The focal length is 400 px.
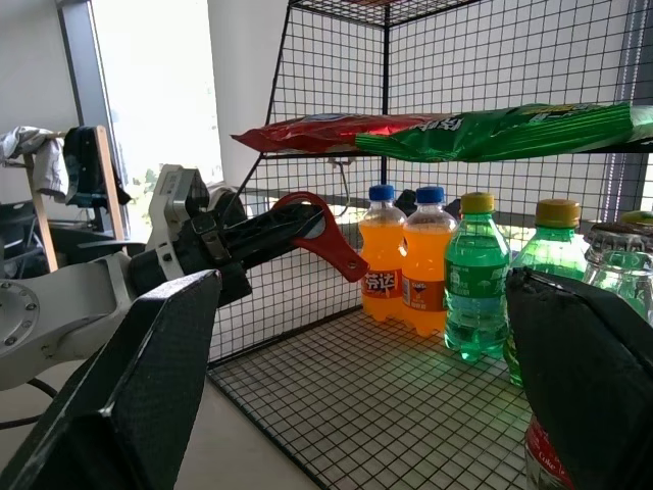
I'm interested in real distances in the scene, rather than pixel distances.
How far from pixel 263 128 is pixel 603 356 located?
301 millimetres

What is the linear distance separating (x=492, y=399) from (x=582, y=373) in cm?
29.4

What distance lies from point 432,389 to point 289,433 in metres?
0.13

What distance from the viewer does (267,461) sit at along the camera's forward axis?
0.28 metres

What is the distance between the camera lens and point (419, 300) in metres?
0.42

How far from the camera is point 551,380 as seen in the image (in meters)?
0.08

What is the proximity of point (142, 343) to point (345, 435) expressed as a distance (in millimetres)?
270

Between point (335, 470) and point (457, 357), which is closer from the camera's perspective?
point (335, 470)

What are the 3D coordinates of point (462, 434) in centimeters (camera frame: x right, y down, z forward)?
(10.3, 14.1, 29.2)

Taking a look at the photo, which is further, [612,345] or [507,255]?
[507,255]

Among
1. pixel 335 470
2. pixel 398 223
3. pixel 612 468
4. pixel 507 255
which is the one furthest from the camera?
pixel 398 223

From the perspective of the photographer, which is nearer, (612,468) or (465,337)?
(612,468)

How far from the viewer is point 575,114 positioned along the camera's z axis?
0.518 feet

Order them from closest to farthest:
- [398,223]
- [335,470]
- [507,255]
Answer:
1. [335,470]
2. [507,255]
3. [398,223]

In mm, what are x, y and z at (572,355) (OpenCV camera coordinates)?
(46, 21, 72)

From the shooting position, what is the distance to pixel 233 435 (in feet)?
1.01

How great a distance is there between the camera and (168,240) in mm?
261

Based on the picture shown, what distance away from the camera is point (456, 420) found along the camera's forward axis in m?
0.31

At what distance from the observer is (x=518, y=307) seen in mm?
94

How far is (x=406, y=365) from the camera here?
1.256 ft

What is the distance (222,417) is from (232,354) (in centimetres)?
8.4

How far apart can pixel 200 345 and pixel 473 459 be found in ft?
0.84

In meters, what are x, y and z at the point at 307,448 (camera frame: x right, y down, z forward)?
(-0.010, 0.149, 0.288)
